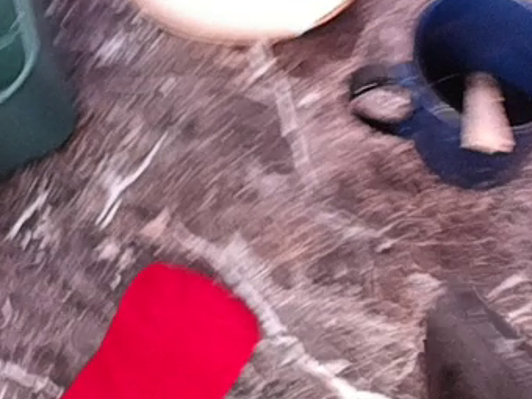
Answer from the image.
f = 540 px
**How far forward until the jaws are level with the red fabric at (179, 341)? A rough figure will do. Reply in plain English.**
The forward distance from the fingertips along the gripper's axis to the red fabric is 0.12 metres.

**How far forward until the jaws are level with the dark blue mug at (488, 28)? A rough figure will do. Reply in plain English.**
The forward distance from the fingertips along the gripper's axis to the dark blue mug is 0.20 metres.

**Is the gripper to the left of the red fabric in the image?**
no

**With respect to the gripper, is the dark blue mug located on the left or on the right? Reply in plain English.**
In this image, the dark blue mug sits on the gripper's right.

